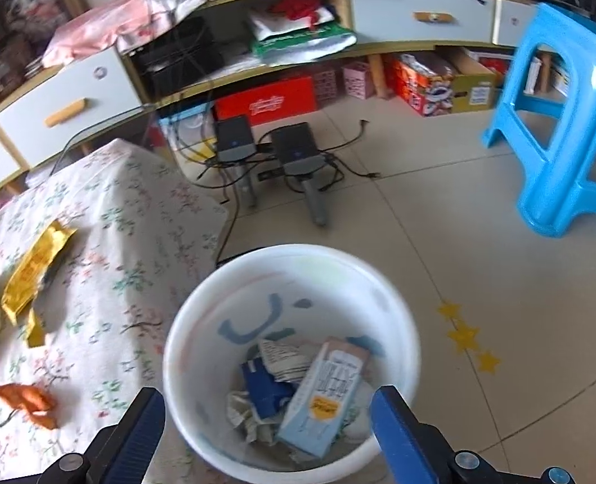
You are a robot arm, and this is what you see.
The range offset of point 547,340 beyond the white bin at 290,357 is 151 mm.
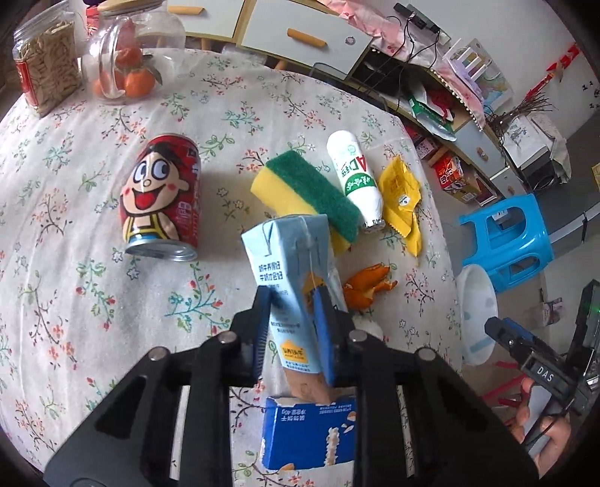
The range offset of point 349,58 beyond the blue box at 309,430 is 441 mm.
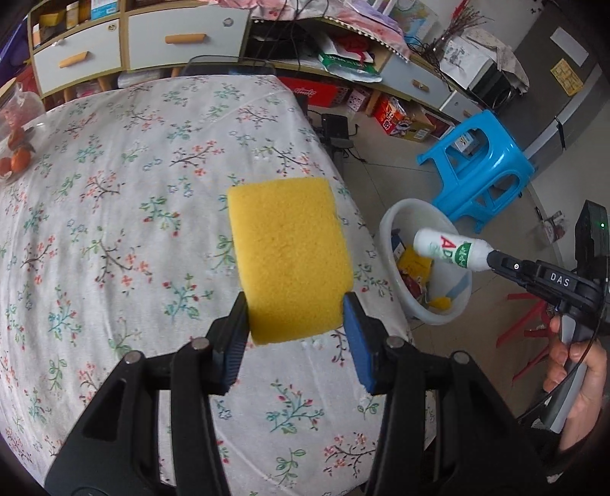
The range offset of point 400,216 beyond the yellow sponge at 288,255 is 235 mm.
